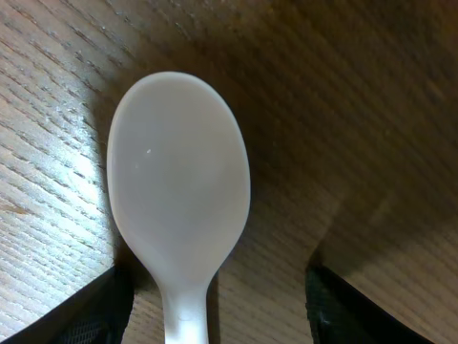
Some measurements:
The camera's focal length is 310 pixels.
**Depth estimate for the spoon seen at (178, 170), please.**
71 mm

**Before grasping the spoon seen at (178, 170), what lateral and vertical alignment move is needed?**
7 mm to the left / 41 mm up

